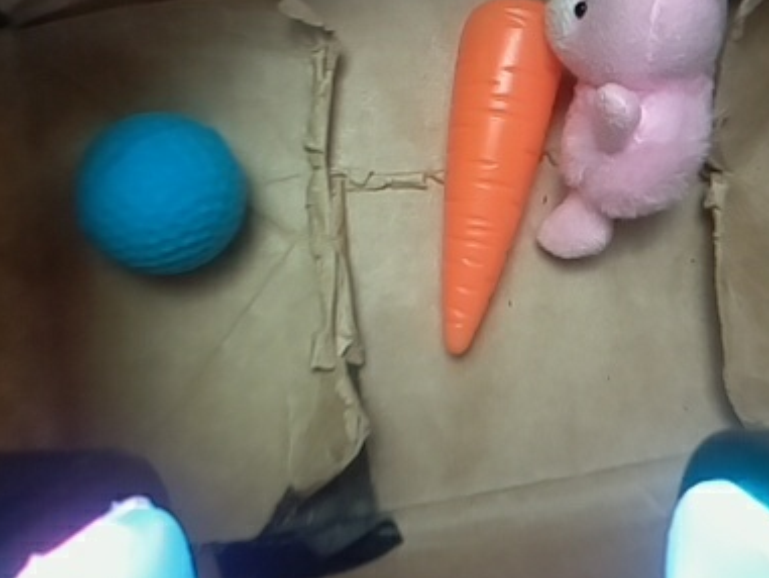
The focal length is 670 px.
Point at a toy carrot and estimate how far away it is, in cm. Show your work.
Location: (491, 152)
Endpoints: (451, 112), (549, 125)
Span in the image = √((549 - 451)² + (125 - 112)²) = 99 px
Real span ≈ 2.6 cm
Distance = focal length × real span / span in the image = 670 × 2.6 / 99 = 17.6 cm
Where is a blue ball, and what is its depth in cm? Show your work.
Location: (160, 190)
Endpoints: (75, 195), (249, 195)
Span in the image = 249 - 75 = 174 px
Real span ≈ 4.1 cm
Distance = focal length × real span / span in the image = 670 × 4.1 / 174 = 15.8 cm
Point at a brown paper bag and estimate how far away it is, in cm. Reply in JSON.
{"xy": [602, 374], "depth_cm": 19.0}
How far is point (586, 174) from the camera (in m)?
0.165
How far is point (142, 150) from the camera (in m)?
0.156
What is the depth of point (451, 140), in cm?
18.1
